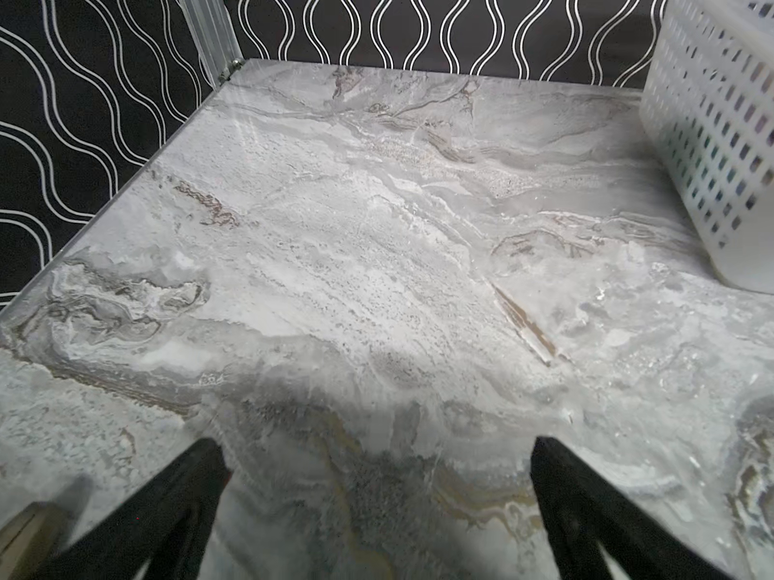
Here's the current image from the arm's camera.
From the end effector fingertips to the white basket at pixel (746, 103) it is 24 centimeters.
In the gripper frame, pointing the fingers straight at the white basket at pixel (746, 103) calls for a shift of 19 centimeters to the right and 9 centimeters up.
